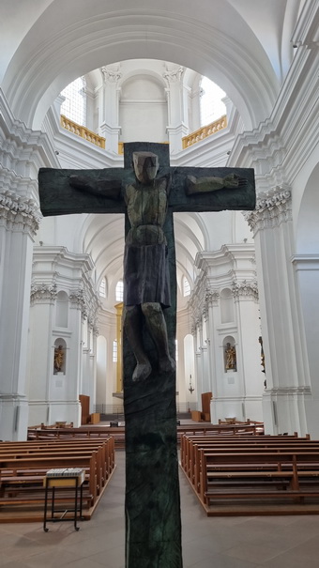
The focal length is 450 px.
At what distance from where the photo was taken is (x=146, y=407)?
2895 millimetres

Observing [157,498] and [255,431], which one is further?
[255,431]

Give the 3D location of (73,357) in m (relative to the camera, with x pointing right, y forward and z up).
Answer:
(-3.81, 19.84, -3.25)

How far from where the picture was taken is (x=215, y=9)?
11.7 meters

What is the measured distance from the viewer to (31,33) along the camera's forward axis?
11.3m

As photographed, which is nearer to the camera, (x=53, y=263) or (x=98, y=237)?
(x=53, y=263)

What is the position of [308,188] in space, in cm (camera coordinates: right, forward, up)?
(326, 980, 210)

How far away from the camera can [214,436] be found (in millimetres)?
10016

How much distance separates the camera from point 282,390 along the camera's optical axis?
33.4ft

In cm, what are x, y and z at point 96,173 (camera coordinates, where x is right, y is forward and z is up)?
(-49, 348, 86)

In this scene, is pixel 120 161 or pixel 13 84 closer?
pixel 13 84

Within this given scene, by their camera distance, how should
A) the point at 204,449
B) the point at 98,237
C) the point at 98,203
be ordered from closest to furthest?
1. the point at 98,203
2. the point at 204,449
3. the point at 98,237

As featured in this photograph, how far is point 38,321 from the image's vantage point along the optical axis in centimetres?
1872

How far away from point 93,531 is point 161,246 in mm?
3395

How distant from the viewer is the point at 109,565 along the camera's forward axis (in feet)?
12.2

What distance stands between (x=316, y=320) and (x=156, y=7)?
931cm

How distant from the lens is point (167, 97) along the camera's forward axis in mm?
24844

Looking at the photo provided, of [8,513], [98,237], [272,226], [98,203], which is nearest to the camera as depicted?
[98,203]

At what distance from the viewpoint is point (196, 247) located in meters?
25.0

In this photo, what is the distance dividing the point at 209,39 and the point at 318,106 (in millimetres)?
5130

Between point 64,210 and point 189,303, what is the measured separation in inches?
1001

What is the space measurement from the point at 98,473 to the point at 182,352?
26331 millimetres

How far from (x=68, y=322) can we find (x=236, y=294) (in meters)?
7.64
